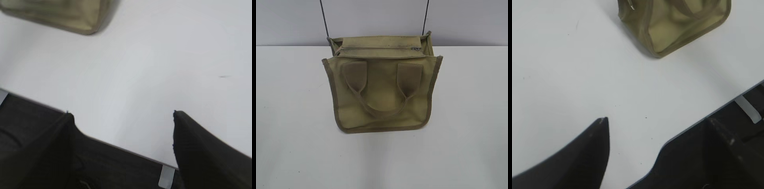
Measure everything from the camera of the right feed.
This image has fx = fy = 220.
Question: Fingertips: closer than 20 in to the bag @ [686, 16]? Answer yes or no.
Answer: yes

